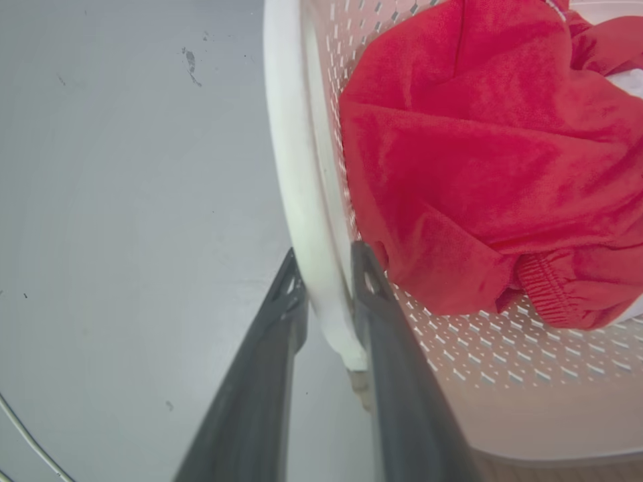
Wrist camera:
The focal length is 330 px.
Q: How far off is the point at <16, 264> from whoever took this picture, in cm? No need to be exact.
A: 34 centimeters from the camera.
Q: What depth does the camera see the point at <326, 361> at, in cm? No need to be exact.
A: Around 30 centimeters.
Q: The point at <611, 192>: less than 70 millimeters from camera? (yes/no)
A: No
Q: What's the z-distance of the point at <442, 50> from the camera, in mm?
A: Estimated at 212 millimeters.
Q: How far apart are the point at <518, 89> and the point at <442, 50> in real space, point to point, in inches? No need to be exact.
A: roughly 2 inches
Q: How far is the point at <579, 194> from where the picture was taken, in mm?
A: Somewhere near 180 millimeters.
